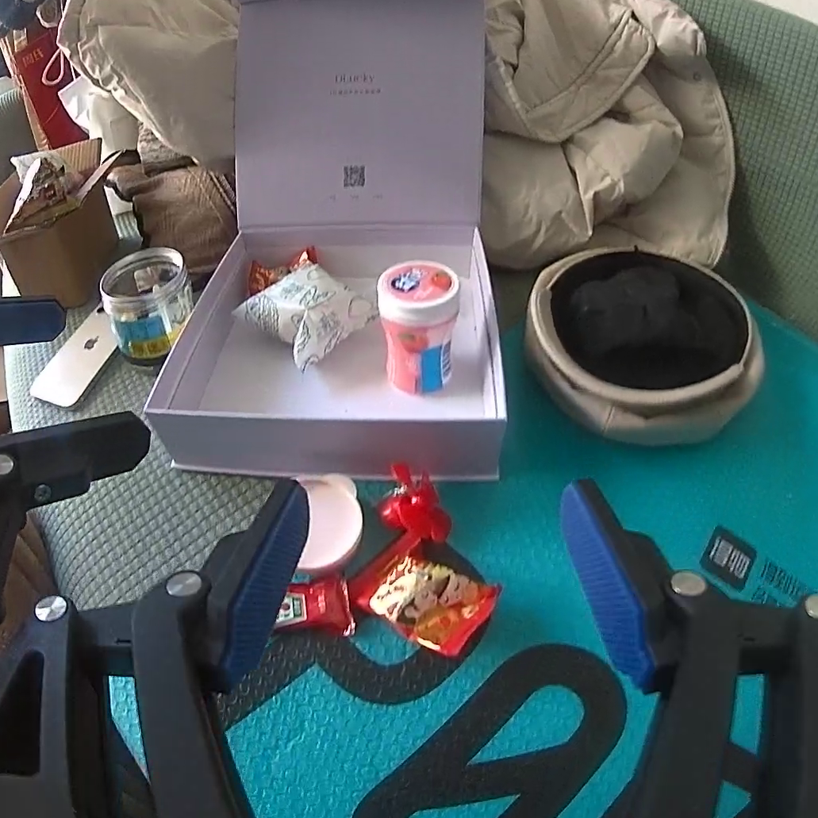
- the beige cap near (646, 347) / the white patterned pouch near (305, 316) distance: 24.0 cm
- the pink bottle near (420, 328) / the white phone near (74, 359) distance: 33.1 cm
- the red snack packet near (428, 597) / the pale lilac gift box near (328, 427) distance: 10.8 cm
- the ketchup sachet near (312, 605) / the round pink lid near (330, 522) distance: 4.9 cm
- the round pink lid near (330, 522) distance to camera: 25.7 cm
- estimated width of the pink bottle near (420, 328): 4.5 cm
